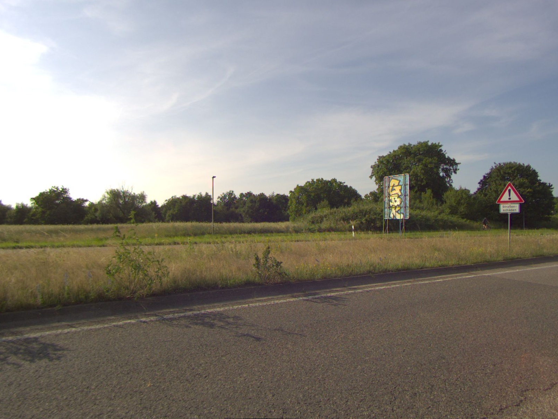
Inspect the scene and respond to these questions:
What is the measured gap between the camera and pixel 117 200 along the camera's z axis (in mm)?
68993

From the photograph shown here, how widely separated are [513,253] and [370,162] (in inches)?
2466

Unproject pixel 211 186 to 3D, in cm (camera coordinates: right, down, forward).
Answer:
(-568, -181, 2845)

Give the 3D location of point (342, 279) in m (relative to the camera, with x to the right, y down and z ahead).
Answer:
(1.30, 1.39, 7.12)

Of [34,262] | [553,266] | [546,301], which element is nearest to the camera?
[34,262]

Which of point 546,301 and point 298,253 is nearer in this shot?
point 546,301

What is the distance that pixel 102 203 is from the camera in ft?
224

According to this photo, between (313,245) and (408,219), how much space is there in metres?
35.7

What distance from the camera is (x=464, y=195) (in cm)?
5474

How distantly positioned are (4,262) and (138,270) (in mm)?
2134

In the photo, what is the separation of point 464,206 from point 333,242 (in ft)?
168

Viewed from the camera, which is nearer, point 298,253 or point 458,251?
point 298,253

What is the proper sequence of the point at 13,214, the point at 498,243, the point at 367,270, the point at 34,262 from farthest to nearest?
the point at 13,214
the point at 498,243
the point at 367,270
the point at 34,262

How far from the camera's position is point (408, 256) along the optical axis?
9423 mm

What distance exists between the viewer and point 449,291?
661cm

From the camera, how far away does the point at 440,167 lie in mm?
71726

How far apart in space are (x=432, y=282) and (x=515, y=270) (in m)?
3.31

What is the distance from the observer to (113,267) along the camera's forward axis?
5871 millimetres

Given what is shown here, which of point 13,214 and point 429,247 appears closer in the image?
point 429,247

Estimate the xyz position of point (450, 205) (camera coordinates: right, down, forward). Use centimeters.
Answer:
(2746, -56, 5661)

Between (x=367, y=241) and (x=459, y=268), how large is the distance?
2473 mm

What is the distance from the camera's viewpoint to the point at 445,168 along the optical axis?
2766 inches

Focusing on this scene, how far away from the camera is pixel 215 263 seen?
677 cm
